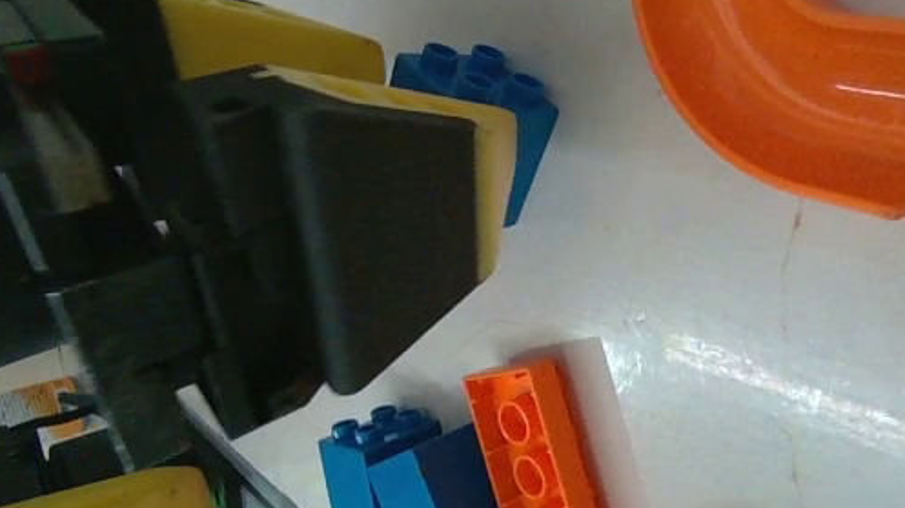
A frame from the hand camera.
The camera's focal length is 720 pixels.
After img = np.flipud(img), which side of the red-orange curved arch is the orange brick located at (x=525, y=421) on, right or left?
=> left
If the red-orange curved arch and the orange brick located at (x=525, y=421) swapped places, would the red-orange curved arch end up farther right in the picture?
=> no
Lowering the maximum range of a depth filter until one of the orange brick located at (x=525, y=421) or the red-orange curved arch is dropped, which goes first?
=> the orange brick
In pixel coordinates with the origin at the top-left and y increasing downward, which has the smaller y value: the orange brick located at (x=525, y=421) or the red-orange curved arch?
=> the red-orange curved arch
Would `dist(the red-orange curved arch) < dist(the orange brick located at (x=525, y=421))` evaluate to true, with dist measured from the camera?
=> yes
